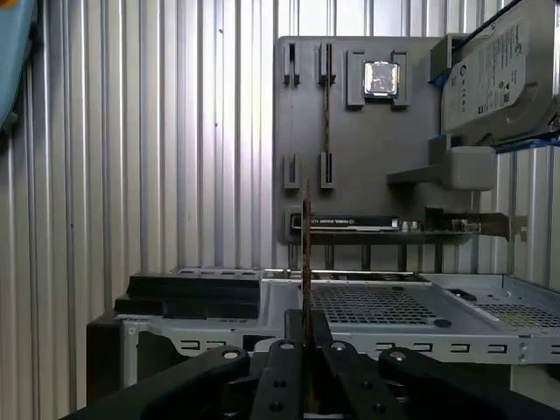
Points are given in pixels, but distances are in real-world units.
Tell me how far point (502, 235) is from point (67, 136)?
416 millimetres

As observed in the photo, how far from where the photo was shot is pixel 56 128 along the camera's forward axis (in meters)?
0.36

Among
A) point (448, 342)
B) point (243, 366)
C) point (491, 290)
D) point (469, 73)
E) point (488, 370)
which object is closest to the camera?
point (243, 366)

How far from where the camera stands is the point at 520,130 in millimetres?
245

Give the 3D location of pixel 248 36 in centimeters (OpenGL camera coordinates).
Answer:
(-3.3, 18.6, -36.0)

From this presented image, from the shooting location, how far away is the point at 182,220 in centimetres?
36.6

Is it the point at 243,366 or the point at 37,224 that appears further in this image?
the point at 37,224

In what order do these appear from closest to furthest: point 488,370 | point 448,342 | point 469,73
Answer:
point 448,342
point 488,370
point 469,73

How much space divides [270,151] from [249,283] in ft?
0.57

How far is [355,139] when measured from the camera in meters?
0.36

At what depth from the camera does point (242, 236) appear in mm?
367

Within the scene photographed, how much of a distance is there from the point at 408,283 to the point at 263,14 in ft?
1.00

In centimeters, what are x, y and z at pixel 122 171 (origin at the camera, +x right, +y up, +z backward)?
(-16.8, 4.5, -36.4)

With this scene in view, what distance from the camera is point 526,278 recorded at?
1.221ft

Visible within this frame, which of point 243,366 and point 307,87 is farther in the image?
point 307,87

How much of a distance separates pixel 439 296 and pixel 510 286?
12.4 cm

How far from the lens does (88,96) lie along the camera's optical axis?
0.36 m

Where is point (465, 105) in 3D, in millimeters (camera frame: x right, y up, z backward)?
(167, 99, -311)

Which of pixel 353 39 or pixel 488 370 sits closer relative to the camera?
pixel 488 370

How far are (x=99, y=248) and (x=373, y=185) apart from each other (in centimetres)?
29.7

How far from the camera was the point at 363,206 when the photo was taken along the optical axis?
0.36 metres

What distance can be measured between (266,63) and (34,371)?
41.4 cm

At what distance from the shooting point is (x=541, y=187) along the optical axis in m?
0.37
